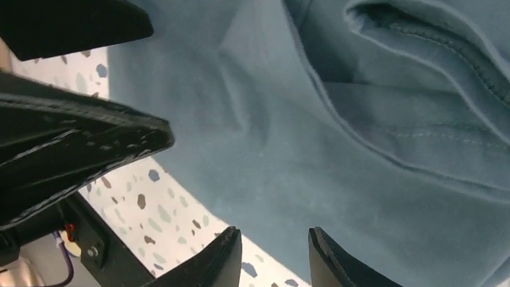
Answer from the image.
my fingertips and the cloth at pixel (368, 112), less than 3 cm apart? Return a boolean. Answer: false
